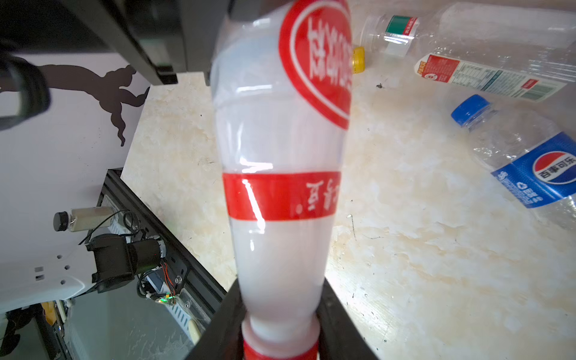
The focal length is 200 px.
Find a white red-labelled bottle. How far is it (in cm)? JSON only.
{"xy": [280, 193], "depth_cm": 5.9}
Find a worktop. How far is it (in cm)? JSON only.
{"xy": [421, 249], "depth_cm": 25.5}
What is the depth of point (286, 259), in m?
0.063
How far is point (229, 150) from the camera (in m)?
0.062
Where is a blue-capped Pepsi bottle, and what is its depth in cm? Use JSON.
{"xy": [514, 156], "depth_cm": 19.3}
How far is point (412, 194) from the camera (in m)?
0.264
